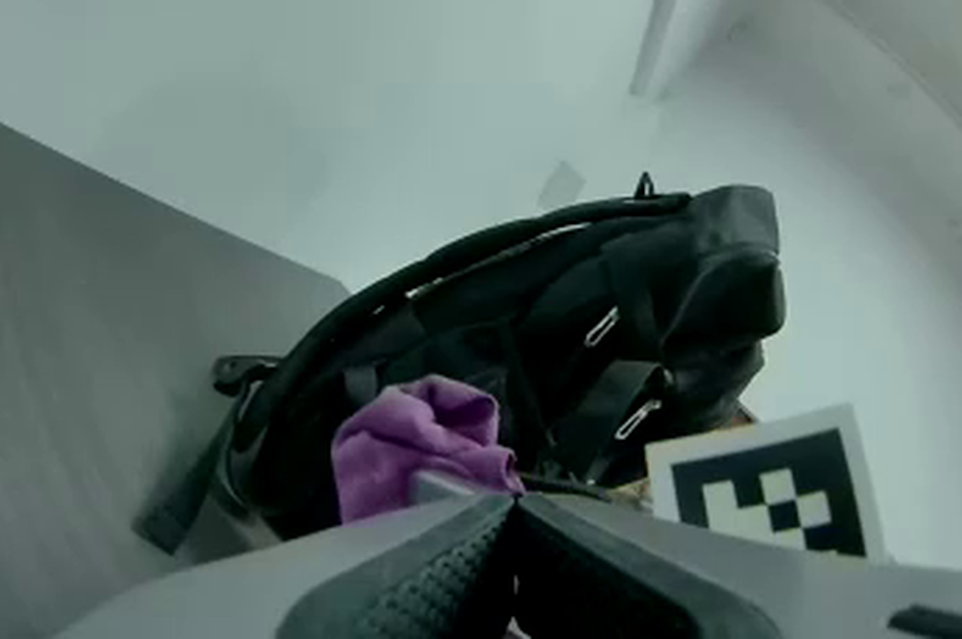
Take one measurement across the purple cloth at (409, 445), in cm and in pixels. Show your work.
Actual size ≈ 8.5 cm
Edge pixels: (330, 459), (495, 431)
Apparent size = √((495 − 330)² + (459 − 431)²) = 167 px
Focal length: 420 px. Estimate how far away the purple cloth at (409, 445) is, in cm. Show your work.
Depth = focal length × actual size / apparent size = 420 × 8.5 / 167 = 21.4 cm
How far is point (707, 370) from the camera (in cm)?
34.3
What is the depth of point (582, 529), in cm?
8.4
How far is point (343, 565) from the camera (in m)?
0.068
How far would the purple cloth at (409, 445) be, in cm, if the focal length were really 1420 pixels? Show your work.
Depth = focal length × actual size / apparent size = 1420 × 8.5 / 167 = 72.3 cm
